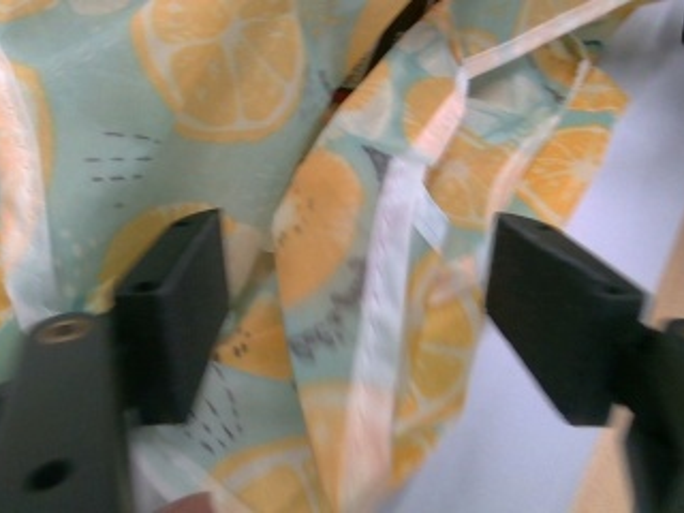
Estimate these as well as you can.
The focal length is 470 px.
Prompt: Which one is farther, camera-wise: pixel (343, 197) or the white trim strip seen at (387, 311)?
Response: pixel (343, 197)

Prompt: Next: pixel (627, 127) or pixel (522, 75), which is closer to the camera?
Response: pixel (522, 75)

Prompt: Pick the farther one: pixel (169, 244) or pixel (231, 204).
Response: pixel (231, 204)

Prompt: Pixel (184, 304) — depth (metres)?
Response: 0.079

